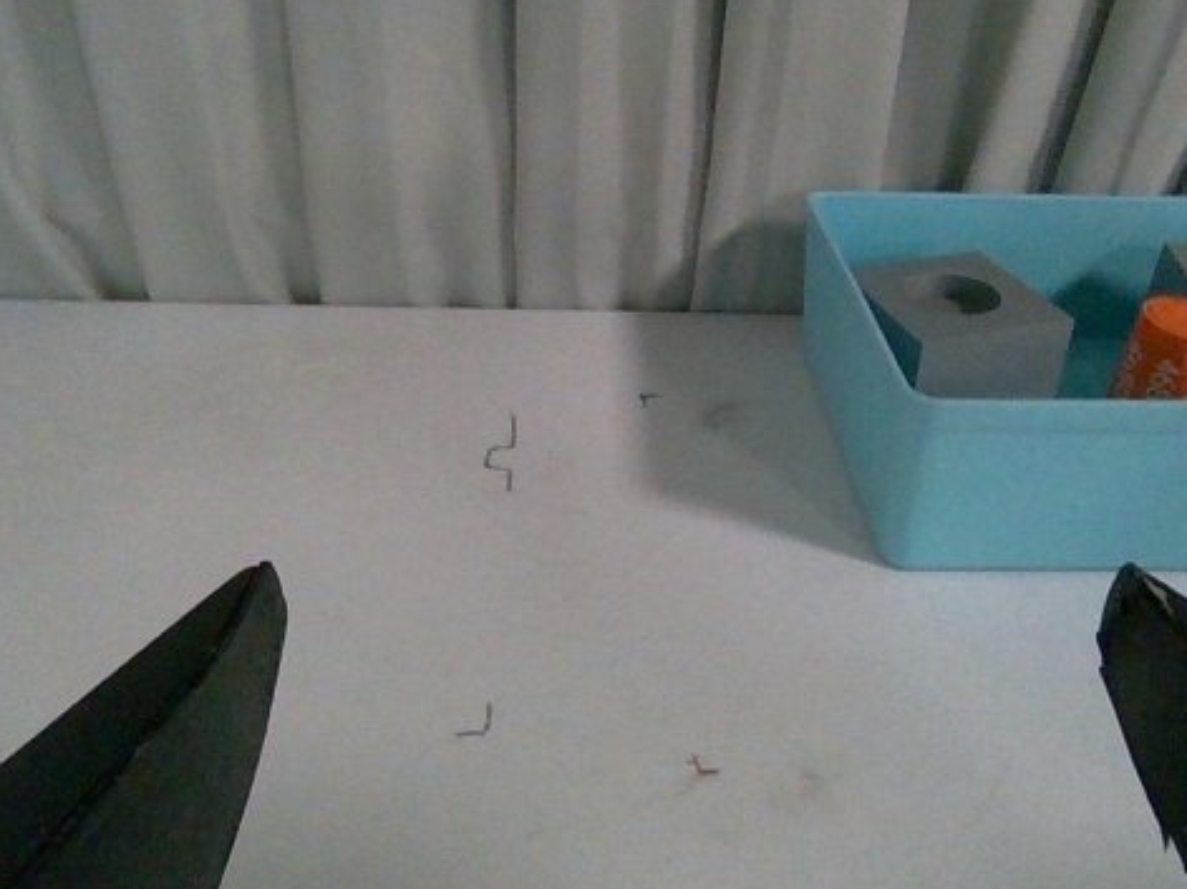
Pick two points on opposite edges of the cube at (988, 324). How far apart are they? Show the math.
Real span ≈ 9.7 cm
Endpoints: (880, 324), (1072, 324)
Span in pixels = 1072 - 880 = 192 px
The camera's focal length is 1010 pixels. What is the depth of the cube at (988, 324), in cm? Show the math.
Depth = focal length · real span / span in pixels = 1010 · 9.7 / 192 = 51.0 cm
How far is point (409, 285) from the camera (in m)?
0.684
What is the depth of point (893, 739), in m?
0.400
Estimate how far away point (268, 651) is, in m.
0.097
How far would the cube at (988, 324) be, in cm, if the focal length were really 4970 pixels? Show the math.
Depth = focal length · real span / span in pixels = 4970 · 9.7 / 192 = 251.1 cm
